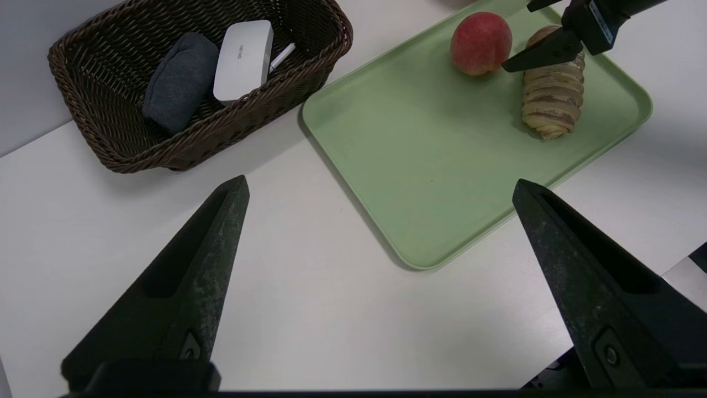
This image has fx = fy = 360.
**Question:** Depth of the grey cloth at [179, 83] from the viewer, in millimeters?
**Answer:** 422 millimeters

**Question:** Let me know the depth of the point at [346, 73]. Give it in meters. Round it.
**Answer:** 0.49 meters

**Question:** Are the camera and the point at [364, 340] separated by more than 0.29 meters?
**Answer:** yep

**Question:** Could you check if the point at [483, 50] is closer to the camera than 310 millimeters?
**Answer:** nope

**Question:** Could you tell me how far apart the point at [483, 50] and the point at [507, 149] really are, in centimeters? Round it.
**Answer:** 12 centimeters

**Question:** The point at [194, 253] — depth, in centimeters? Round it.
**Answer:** 8 centimeters

